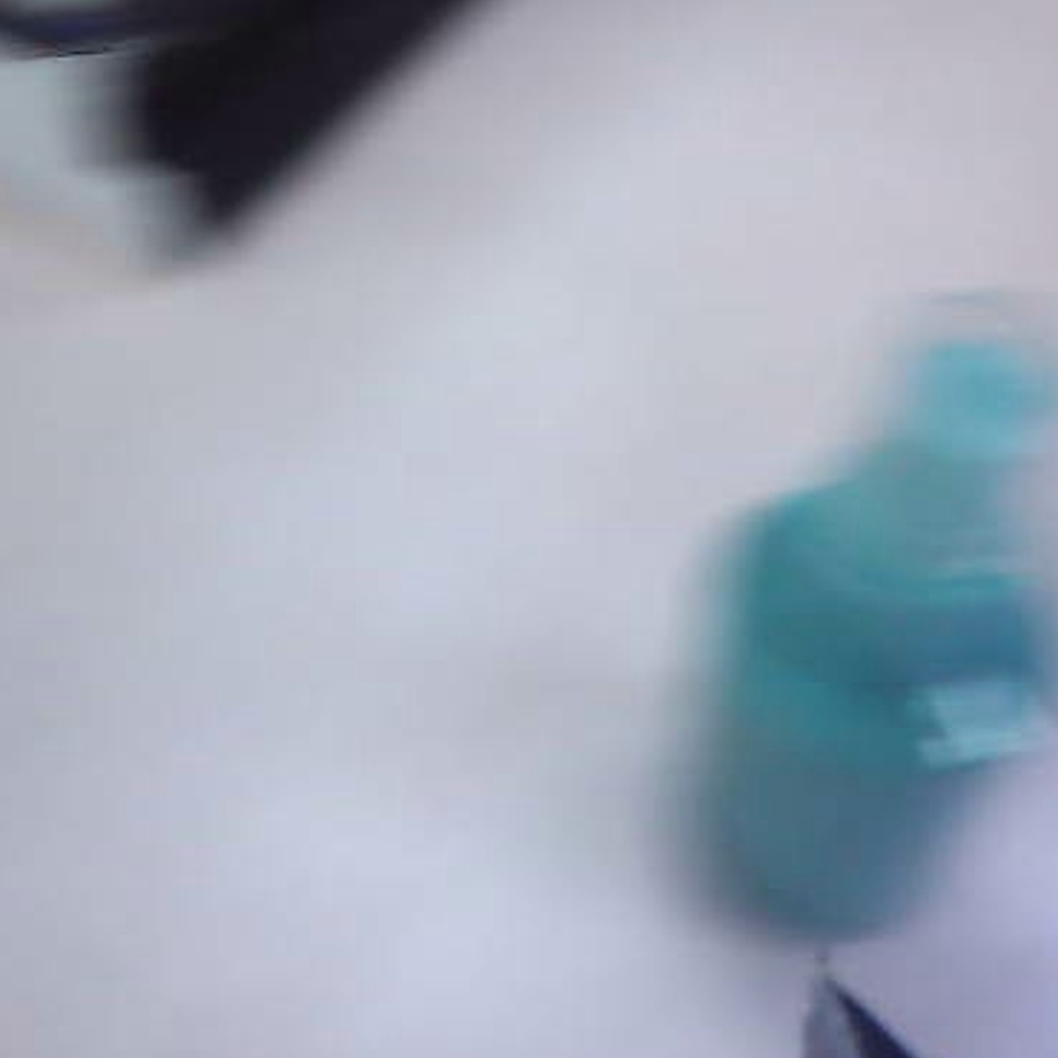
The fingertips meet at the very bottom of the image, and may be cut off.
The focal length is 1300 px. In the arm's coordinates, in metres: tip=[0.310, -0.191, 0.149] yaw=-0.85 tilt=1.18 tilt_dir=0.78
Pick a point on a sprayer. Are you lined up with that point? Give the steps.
Sprayer: at (873, 675)
Where the gripper would land if lowered straight down: below the picture
Offset right in the picture: about 0.058 m
Offset up in the picture: about 0.055 m
Picture right, in the arm's axes = (cos(yaw), sin(yaw)) = (cos(-0.85), sin(-0.85)) = (0.660, -0.751)
Picture up, in the arm's axes = (-sin(yaw), cos(yaw)) = (0.751, 0.660)
Move = offset right * picture right + offset up * picture up = 0.058 * (0.660, -0.751) + 0.055 * (0.751, 0.660) = (0.080, -0.007) m
Goal = tip + move = (0.310, -0.191) + (0.080, -0.007) = (0.390, -0.198) m
Length of the move = sqrt(0.080^2 + (-0.007)^2) = 0.080 m
Lined up (within 0.02 m)? 0.080 >= 0.02, so no
